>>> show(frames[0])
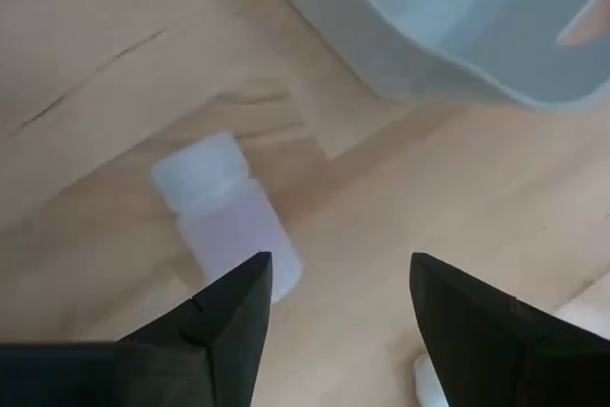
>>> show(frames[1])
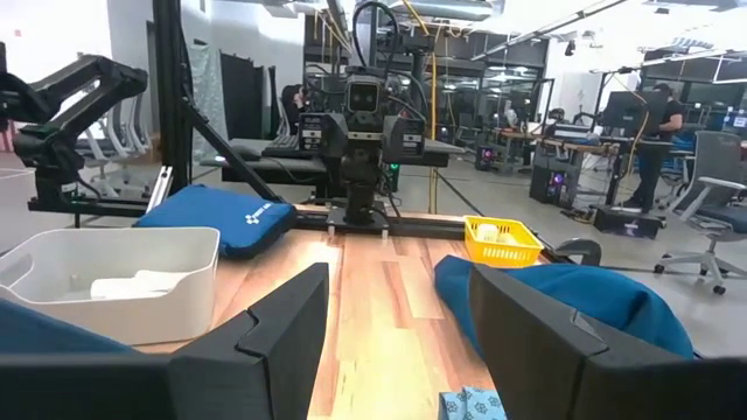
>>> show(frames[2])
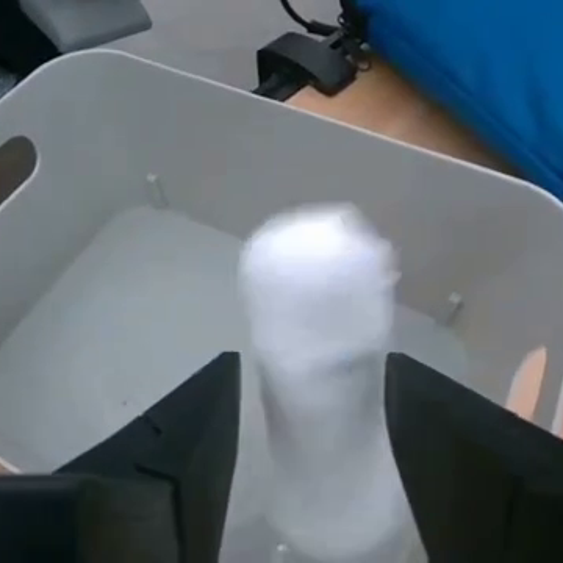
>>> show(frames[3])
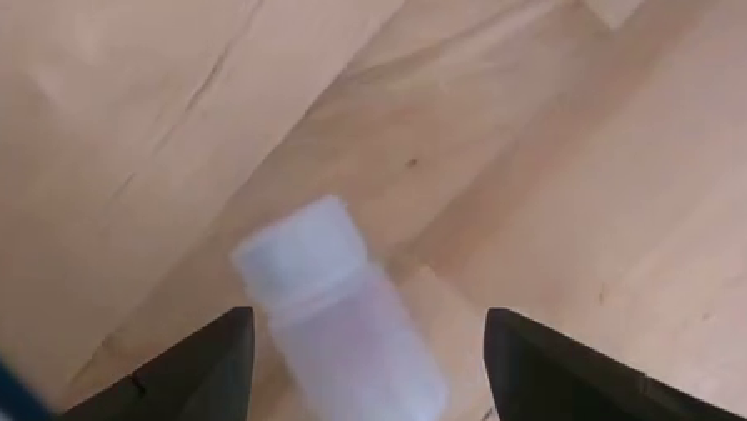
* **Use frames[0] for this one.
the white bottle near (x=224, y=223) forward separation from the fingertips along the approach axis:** 37 millimetres
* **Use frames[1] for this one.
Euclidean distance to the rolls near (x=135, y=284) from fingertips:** 422 millimetres
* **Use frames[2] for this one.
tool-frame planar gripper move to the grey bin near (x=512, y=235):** right 65 millimetres and up 14 millimetres
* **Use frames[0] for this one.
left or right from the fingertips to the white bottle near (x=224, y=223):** left
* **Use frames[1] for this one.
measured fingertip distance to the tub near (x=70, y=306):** 367 millimetres
